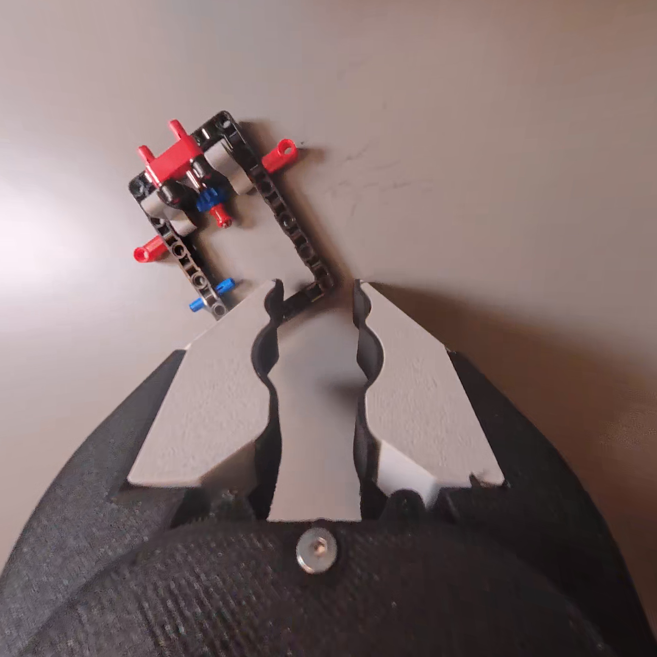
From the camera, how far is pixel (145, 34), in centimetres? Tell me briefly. Pixel (145, 34) is at a depth of 14.5 centimetres.
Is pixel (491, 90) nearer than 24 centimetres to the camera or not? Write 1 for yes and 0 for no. 1
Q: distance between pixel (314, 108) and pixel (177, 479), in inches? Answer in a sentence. Measured point to point, pixel (314, 108) and pixel (177, 479) are 5.9 inches apart.
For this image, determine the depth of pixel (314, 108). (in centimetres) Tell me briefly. Pixel (314, 108) appears at a camera distance of 14.5 centimetres.
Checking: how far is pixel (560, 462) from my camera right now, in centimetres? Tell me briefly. The camera sees pixel (560, 462) at a depth of 6.9 centimetres.
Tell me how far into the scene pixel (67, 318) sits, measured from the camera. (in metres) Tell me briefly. The depth of pixel (67, 318) is 0.169 metres.
